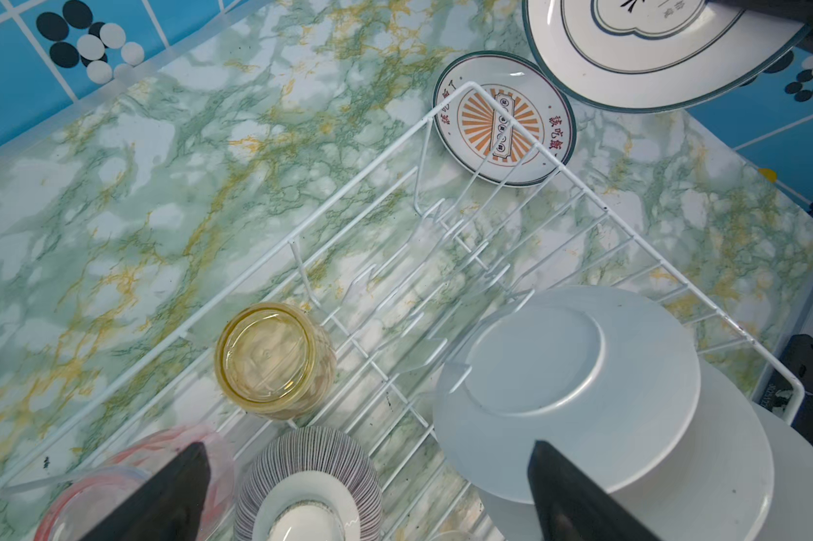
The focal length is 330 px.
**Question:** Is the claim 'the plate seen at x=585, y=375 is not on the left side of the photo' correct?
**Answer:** Yes

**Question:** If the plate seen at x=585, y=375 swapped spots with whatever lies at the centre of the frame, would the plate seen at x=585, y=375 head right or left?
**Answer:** Left

